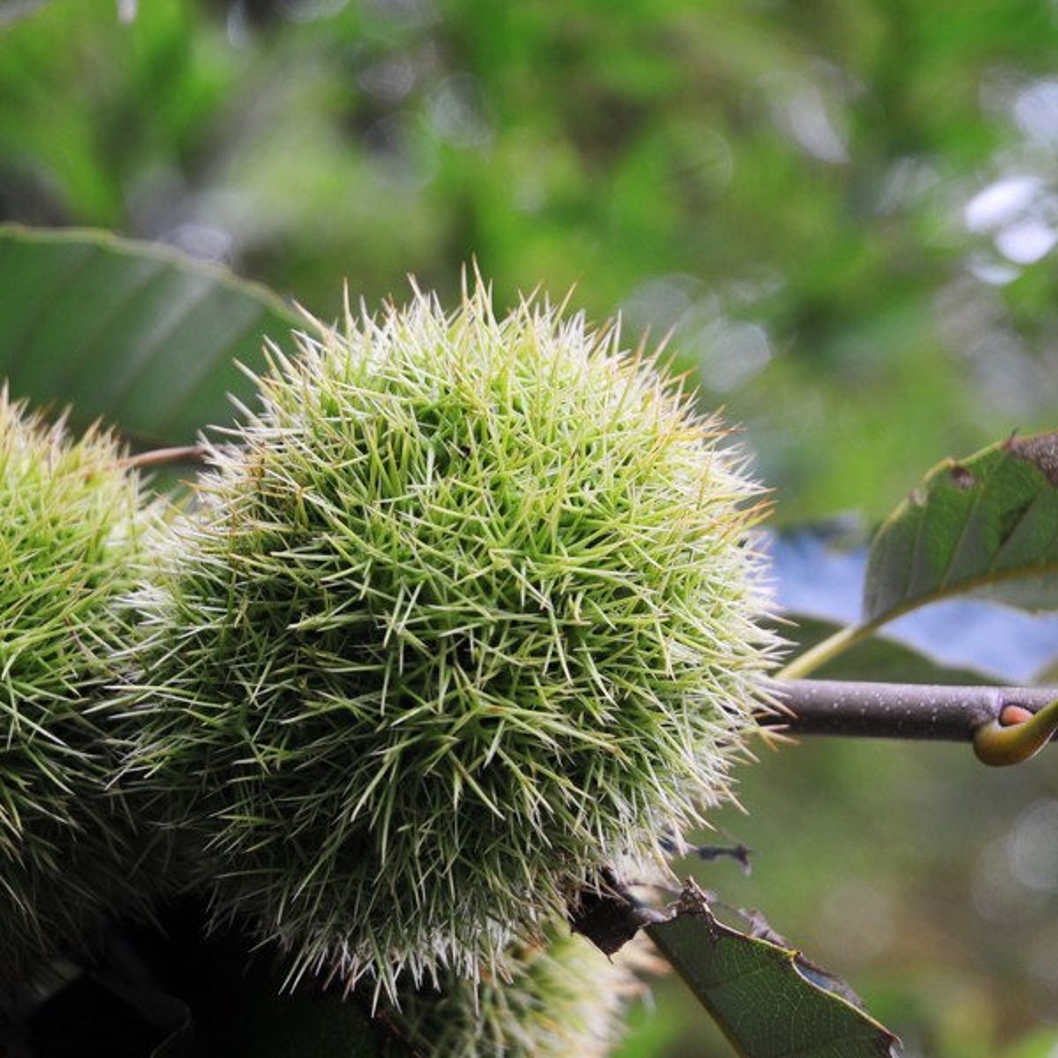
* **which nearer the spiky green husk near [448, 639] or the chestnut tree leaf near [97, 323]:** The spiky green husk.
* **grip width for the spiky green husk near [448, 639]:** 6.9 centimeters.
